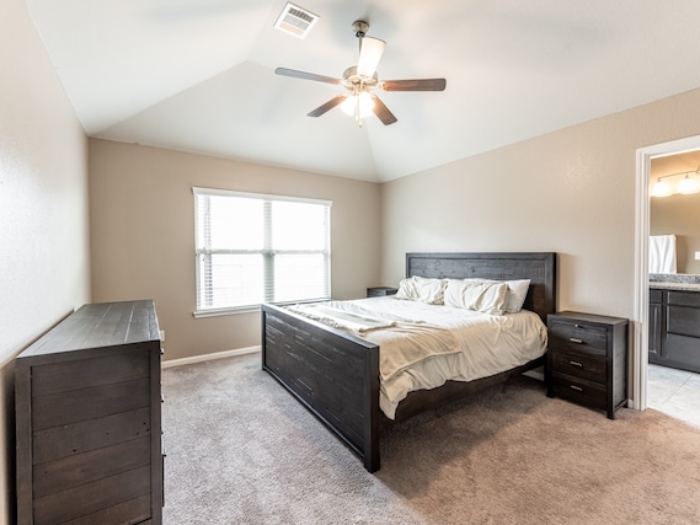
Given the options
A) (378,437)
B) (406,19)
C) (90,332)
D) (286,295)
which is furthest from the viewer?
(286,295)

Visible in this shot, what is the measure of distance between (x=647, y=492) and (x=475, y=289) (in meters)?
2.00

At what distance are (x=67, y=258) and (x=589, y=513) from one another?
139 inches

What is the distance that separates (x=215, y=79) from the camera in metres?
3.27

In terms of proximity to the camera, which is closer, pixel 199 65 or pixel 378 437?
pixel 378 437

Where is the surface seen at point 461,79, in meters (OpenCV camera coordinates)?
(1.06, -1.72, 3.07)

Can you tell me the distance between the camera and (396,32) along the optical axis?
2.64 meters

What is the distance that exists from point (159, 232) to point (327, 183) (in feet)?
7.66

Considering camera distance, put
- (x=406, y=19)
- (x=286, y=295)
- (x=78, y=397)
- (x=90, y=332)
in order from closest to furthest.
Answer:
(x=78, y=397), (x=90, y=332), (x=406, y=19), (x=286, y=295)

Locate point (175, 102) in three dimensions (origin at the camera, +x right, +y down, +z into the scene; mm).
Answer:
(-1756, -1620, 3462)

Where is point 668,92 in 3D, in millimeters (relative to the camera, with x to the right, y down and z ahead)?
(2487, -1322, 2457)

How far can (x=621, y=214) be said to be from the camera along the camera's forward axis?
9.10 feet

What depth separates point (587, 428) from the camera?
2408 mm

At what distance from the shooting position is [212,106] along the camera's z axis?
11.7 ft

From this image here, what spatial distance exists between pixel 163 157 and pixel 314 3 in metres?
2.55

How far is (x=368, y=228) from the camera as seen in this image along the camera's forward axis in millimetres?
5526

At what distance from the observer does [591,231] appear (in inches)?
118

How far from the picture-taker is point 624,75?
2.48 meters

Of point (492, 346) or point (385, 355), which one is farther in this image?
point (492, 346)

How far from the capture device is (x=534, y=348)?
118 inches

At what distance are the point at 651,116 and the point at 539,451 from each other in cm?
277

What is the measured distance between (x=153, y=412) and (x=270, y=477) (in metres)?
0.95

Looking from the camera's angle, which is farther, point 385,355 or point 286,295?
point 286,295
